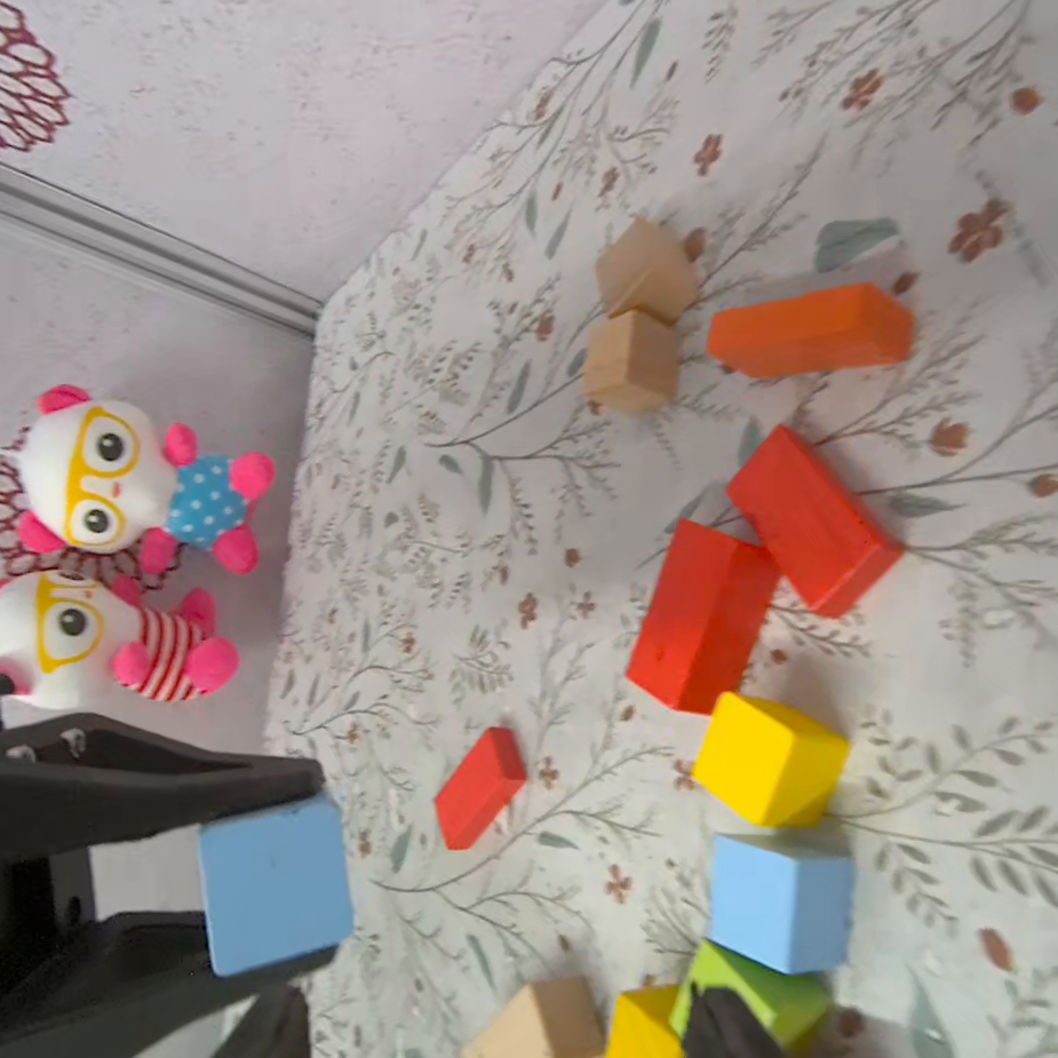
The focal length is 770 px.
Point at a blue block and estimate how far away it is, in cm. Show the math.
Location: (275, 889)
Opposite edges: (204, 902), (346, 867)
Size in pixels = √((346 - 204)² + (902 - 867)²) = 146 px
Real size ≈ 2.8 cm
Distance = focal length · real size / size in pixels = 770 · 2.8 / 146 = 14.8 cm
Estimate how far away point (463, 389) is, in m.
0.495
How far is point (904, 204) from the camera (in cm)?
25.9
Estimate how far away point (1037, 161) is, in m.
0.225
